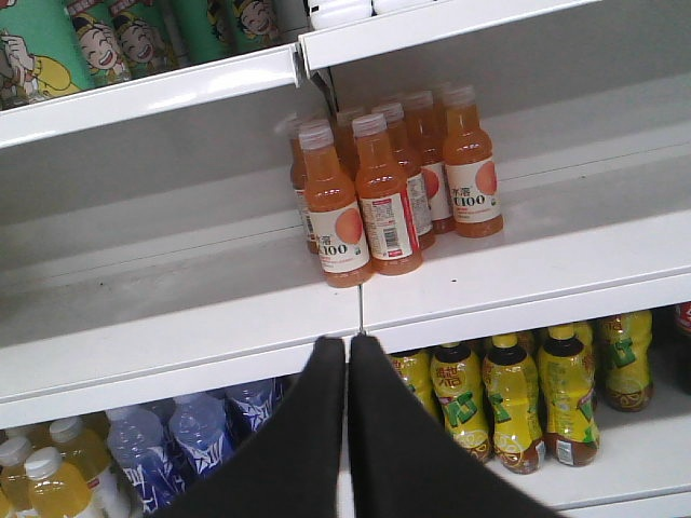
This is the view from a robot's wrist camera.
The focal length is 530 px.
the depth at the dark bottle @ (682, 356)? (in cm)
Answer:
About 76.6 cm from the camera.
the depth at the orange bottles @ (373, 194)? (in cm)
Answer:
About 63.6 cm from the camera.
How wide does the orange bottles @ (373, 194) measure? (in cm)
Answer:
About 5.9 cm across.
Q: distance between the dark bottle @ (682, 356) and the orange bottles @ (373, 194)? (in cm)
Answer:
Just about 51.5 cm.
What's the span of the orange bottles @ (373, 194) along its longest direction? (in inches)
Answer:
Probably 7.8 in.
